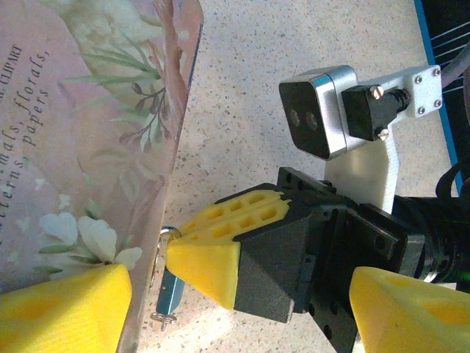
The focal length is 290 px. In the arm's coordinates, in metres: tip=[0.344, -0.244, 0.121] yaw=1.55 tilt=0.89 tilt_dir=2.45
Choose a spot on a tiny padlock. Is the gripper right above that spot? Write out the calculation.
Tiny padlock: pixel (171, 288)
Going straight down, the gripper lands at: (172, 265)
Offset right in the picture: about 0.005 m
Offset up in the picture: about -0.013 m
Picture right, in the arm's axes = (cos(yaw), sin(yaw)) = (cos(1.55), sin(1.55)) = (0.021, 1.000)
Picture up, in the arm's axes = (-sin(yaw), cos(yaw)) = (-1.000, 0.021)
Move = offset right * picture right + offset up * picture up = 0.005 * (0.021, 1.000) + (-0.013) * (-1.000, 0.021) = (0.013, 0.005) m
Goal = tip + move = (0.344, -0.244) + (0.013, 0.005) = (0.357, -0.239) m
Distance to move = sqrt(0.013^2 + 0.005^2) = 0.014 m
Lined up (within 0.02 m)? 0.014 < 0.02, so yes
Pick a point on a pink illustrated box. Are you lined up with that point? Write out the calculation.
Pink illustrated box: pixel (81, 132)
Going straight down, the gripper lands at: (172, 265)
Offset right in the picture: about -0.047 m
Offset up in the picture: about 0.048 m
Picture right, in the arm's axes = (cos(yaw), sin(yaw)) = (cos(1.55), sin(1.55)) = (0.021, 1.000)
Picture up, in the arm's axes = (-sin(yaw), cos(yaw)) = (-1.000, 0.021)
Move = offset right * picture right + offset up * picture up = -0.047 * (0.021, 1.000) + 0.048 * (-1.000, 0.021) = (-0.049, -0.046) m
Goal = tip + move = (0.344, -0.244) + (-0.049, -0.046) = (0.295, -0.290) m
Distance to move = sqrt((-0.049)^2 + (-0.046)^2) = 0.067 m
Lined up (within 0.02 m)? 0.067 >= 0.02, so no
